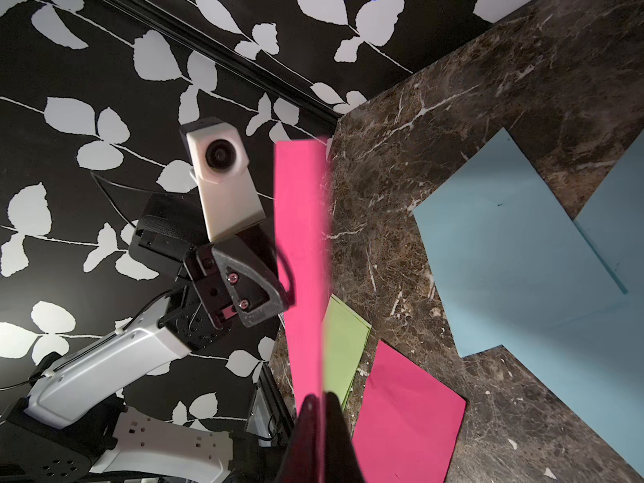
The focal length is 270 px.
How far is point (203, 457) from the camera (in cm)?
43.3
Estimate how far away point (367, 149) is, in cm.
59.3
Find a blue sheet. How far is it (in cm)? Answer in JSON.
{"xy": [520, 275], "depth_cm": 26.9}
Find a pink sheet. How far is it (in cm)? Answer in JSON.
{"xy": [407, 426], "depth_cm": 33.6}
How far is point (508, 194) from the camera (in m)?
0.299
